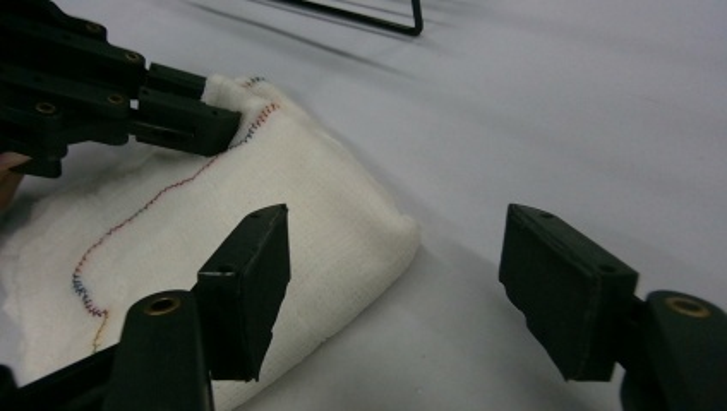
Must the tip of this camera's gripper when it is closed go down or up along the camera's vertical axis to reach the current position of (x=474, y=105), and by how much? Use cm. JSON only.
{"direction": "up", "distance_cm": 5.0}

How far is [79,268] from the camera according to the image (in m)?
0.149

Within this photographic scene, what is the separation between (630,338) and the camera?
2.55 inches

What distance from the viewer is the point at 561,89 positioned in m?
0.156

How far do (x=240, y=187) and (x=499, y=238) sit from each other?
10.0cm

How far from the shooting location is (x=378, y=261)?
0.119m

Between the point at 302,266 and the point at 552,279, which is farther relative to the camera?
the point at 302,266

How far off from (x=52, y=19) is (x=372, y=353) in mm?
186

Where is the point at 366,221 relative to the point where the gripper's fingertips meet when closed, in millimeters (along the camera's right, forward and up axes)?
(-8, 13, 1)

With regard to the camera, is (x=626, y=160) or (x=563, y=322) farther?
(x=626, y=160)

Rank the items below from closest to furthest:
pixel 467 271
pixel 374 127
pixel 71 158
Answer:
pixel 467 271 < pixel 374 127 < pixel 71 158

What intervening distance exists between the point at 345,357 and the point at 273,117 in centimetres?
10.2

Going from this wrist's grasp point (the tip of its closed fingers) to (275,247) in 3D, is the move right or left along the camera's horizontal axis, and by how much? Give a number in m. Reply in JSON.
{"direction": "left", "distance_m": 0.028}

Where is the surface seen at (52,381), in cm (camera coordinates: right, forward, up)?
(-4.8, 5.7, -2.7)

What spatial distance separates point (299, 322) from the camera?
0.384 feet

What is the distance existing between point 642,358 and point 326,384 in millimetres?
87

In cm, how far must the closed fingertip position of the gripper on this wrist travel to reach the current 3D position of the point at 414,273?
2.7

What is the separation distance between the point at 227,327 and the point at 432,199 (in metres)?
0.097

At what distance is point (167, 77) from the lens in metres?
0.162

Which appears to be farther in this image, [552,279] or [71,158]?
[71,158]

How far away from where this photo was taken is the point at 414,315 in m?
0.123

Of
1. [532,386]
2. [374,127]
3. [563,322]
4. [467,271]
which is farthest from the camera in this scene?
[374,127]

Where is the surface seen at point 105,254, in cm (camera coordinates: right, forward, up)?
(-10.3, 14.8, -2.0)

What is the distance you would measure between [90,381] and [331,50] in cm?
19.0

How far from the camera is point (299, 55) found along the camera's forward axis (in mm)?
212

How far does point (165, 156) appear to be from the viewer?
0.173 m

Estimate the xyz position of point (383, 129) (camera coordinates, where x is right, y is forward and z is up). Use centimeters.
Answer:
(0.9, 16.8, 3.4)
